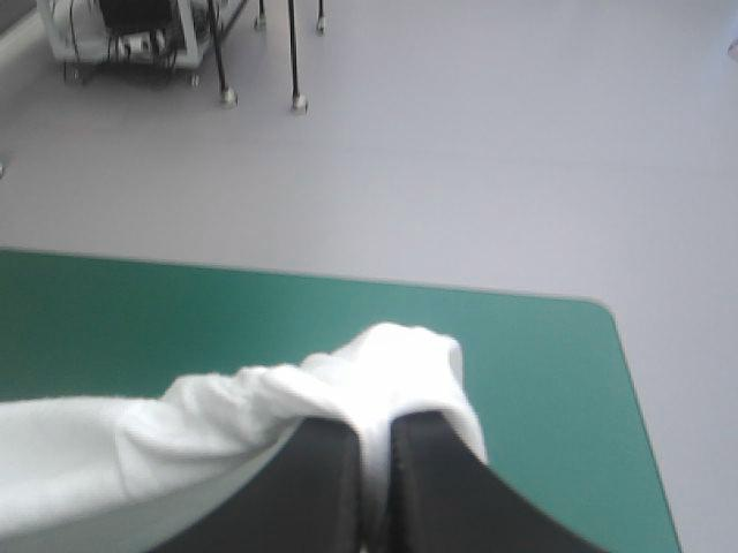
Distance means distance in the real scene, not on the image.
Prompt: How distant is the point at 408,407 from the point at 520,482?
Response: 60.7 centimetres

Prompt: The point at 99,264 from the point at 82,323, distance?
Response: 11.4 centimetres

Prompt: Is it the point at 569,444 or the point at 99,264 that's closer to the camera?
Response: The point at 569,444

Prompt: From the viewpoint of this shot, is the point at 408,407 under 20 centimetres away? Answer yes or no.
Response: Yes

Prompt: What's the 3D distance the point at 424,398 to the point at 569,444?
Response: 64.6 centimetres

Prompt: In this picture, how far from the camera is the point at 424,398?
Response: 10.2 centimetres

